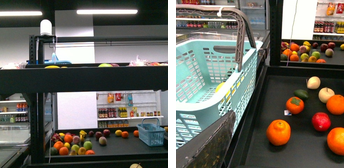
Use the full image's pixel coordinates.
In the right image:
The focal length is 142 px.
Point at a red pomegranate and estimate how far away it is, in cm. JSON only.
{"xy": [321, 121], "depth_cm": 57.7}
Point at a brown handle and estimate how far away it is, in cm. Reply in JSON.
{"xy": [239, 47], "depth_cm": 29.7}
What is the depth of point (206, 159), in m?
0.068
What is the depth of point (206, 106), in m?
0.199
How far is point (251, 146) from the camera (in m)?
0.527
